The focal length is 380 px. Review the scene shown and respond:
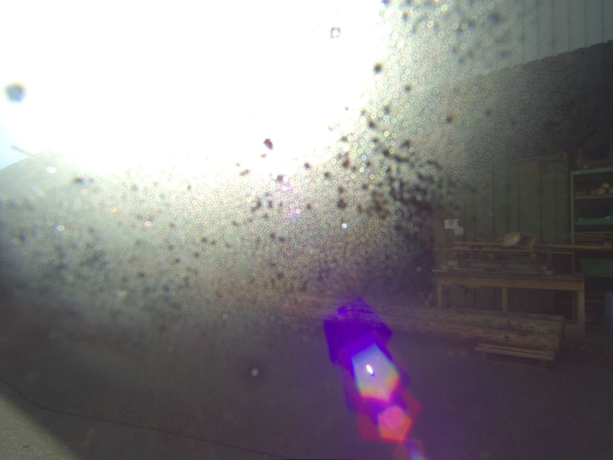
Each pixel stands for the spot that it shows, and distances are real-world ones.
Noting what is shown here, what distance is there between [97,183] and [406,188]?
18753 mm

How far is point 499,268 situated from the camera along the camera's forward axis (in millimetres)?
5858

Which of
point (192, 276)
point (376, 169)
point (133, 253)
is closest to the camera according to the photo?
point (192, 276)

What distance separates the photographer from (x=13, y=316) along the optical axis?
7.84m

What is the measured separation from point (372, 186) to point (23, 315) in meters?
16.2

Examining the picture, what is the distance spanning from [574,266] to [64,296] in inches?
493

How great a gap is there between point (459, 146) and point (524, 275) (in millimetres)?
3423

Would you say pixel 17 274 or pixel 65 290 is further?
pixel 17 274

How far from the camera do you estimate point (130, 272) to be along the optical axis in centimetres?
1557

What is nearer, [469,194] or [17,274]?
[469,194]

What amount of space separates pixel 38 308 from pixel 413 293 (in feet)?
29.3

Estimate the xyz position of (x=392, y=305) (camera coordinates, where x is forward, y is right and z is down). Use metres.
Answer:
(8.46, 1.96, 1.65)

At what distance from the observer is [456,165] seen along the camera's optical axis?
8281 mm

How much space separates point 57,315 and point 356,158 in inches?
411

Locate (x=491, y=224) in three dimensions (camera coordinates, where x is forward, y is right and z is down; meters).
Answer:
(7.40, 3.67, -0.11)

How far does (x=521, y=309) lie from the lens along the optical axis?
278 inches

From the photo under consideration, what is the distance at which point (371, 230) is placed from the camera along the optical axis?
11.5m

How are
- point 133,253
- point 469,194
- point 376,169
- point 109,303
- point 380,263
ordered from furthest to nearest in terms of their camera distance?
point 133,253 > point 376,169 > point 380,263 > point 109,303 > point 469,194

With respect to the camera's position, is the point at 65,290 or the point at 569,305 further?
the point at 65,290

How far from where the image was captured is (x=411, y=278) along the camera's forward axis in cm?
947

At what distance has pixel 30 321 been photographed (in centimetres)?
738

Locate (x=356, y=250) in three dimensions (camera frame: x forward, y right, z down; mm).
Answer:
(10229, 1357, 533)

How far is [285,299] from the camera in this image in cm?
947
